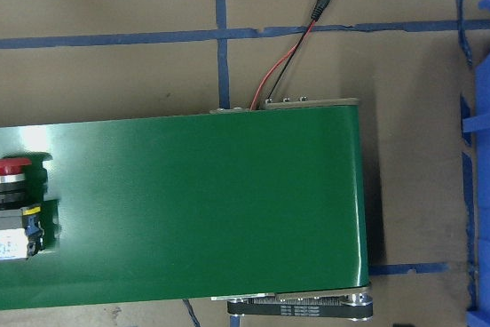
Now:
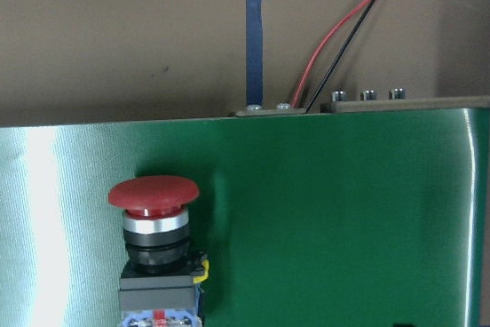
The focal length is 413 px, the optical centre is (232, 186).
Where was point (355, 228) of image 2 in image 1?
[281, 178]
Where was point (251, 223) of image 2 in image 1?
[219, 176]
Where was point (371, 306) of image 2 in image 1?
[295, 227]
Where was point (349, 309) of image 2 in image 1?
[281, 229]
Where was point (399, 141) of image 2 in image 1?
[304, 125]
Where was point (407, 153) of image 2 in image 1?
[308, 132]
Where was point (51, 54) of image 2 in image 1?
[94, 87]
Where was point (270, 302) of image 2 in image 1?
[232, 226]
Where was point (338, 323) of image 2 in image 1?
[275, 238]
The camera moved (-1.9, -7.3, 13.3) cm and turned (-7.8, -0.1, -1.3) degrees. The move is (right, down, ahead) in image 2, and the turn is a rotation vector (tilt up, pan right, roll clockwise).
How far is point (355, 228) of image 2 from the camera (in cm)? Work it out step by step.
Match in image 1: (281, 178)
Lens distortion: small
Corrected for the turn = (281, 178) rotated by (7.8, 0.1, 1.3) degrees = (283, 122)
Disparity in y = 122 − 228 = -106 px
Pixels from centre = 122 − 186 = -64 px
Depth = (focal length × move down − pixels from centre × move ahead) ÷ disparity = (413 × (-7.3) − (-64) × 13.3) ÷ (-106) = (-3014.9 − (-851.2)) ÷ (-106) = -2163.7 ÷ (-106) = 20.4 cm
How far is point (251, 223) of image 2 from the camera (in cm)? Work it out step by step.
Match in image 1: (219, 176)
Lens distortion: small
Corrected for the turn = (219, 176) rotated by (7.8, 0.1, 1.3) degrees = (220, 119)
Disparity in y = 119 − 223 = -104 px
Pixels from centre = 119 − 186 = -67 px
Depth = (focal length × move down − pixels from centre × move ahead) ÷ disparity = (413 × (-7.3) − (-67) × 13.3) ÷ (-104) = (-3014.9 − (-891.1)) ÷ (-104) = -2123.8 ÷ (-104) = 20.4 cm
